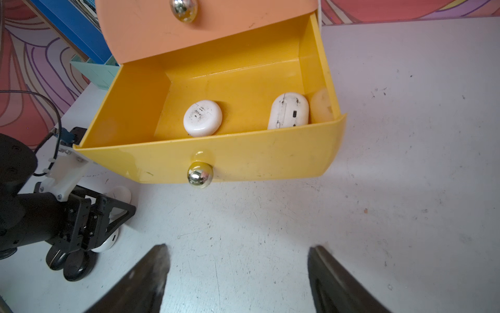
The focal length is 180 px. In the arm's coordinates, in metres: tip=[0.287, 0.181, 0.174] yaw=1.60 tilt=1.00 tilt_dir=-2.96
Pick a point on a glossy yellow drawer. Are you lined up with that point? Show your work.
Glossy yellow drawer: pixel (205, 159)
Where the gripper would land if lowered straight down: (270, 261)
Error right in the image ≈ -0.037 m
Error up in the image ≈ 0.069 m
Image right, in the arm's axes = (cos(yaw), sin(yaw)) = (cos(1.60), sin(1.60)) = (-0.029, 1.000)
Image up, in the arm's axes = (-sin(yaw), cos(yaw)) = (-1.000, -0.029)
Move = error right * image right + error up * image up = -0.037 * (-0.029, 1.000) + 0.069 * (-1.000, -0.029) = (-0.068, -0.039) m
Goal = tip + move = (0.287, 0.181) + (-0.068, -0.039) = (0.219, 0.142) m
Length of the move = sqrt((-0.068)^2 + (-0.039)^2) = 0.078 m
Lined up (within 0.02 m)? 0.078 >= 0.02, so no
